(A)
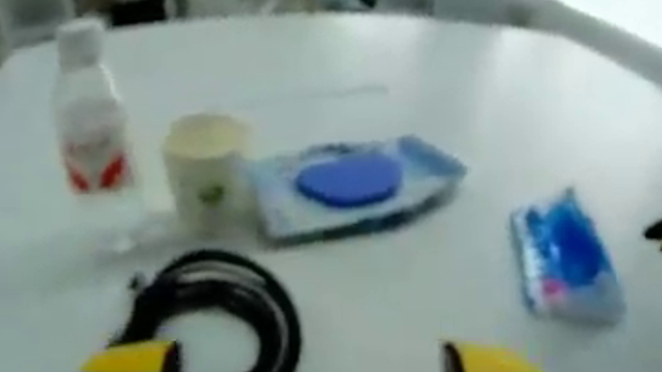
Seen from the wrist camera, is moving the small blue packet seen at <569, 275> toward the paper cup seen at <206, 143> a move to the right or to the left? Left.
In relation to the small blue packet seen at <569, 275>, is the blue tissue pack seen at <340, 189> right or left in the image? Left.
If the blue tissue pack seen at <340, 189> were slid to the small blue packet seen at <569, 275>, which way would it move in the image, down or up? Down.
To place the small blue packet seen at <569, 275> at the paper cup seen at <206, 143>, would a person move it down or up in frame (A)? Up.
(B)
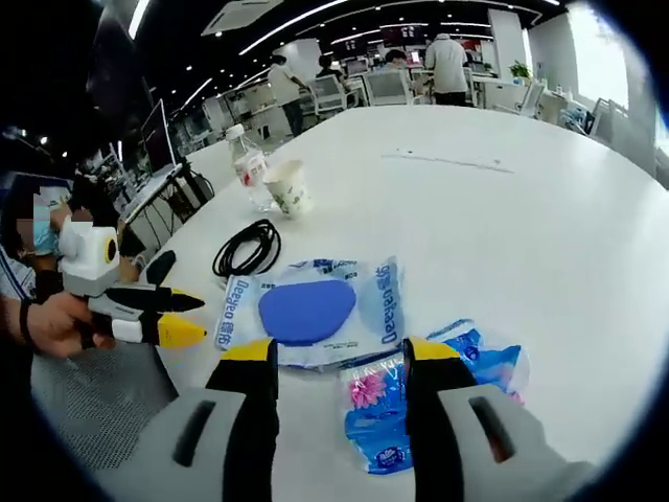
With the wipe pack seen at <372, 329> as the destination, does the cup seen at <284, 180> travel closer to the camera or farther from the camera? Closer.
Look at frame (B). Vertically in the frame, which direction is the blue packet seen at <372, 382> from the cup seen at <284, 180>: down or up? Down.
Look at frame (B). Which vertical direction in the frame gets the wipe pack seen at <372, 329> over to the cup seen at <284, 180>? Up.
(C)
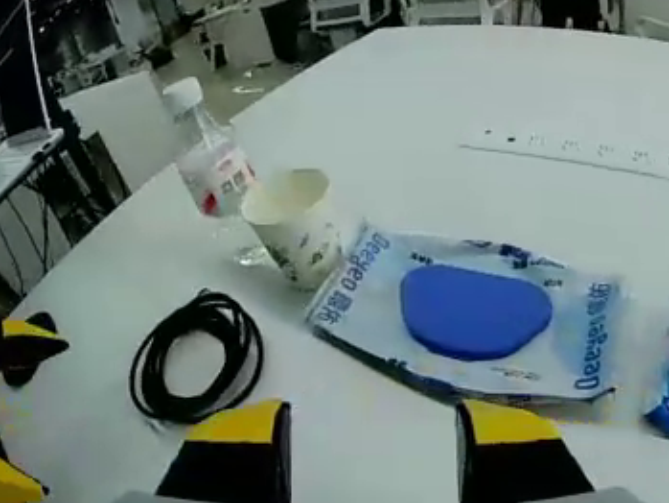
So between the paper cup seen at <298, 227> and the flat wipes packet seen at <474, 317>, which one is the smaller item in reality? The paper cup.
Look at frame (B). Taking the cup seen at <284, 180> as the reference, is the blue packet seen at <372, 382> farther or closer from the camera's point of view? Closer.
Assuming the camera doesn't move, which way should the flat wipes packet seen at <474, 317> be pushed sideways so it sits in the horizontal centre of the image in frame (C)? Left.
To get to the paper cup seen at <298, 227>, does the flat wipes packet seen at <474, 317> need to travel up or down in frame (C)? Up.
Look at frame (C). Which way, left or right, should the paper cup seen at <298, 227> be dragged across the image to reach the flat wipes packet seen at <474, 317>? Right.
